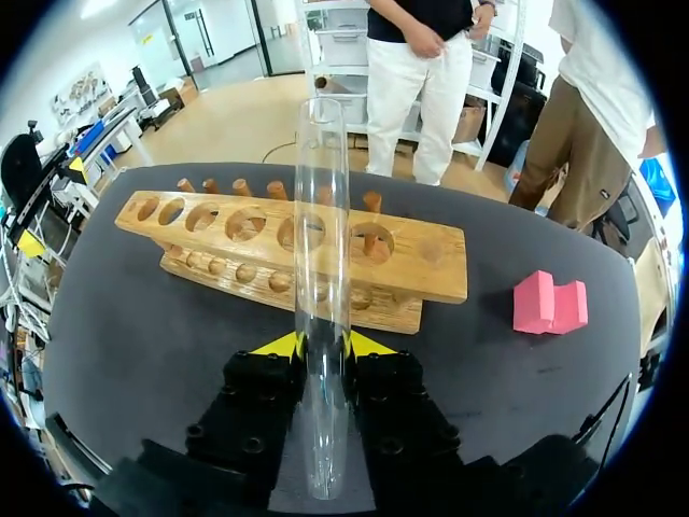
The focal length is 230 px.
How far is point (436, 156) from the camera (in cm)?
94.5
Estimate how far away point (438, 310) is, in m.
0.16
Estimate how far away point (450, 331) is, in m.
0.15
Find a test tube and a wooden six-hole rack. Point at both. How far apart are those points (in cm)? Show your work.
Test tube: at (321, 225), depth ≈ 8.8 cm
Wooden six-hole rack: at (226, 242), depth ≈ 9.9 cm
Difference across the image ≈ 4.6 cm
Depth difference = 9.9 - 8.8 = 1.1 cm
Total distance = √(difference across the image² + depth difference²) = √(4.6² + 1.1²) = 4.7 cm
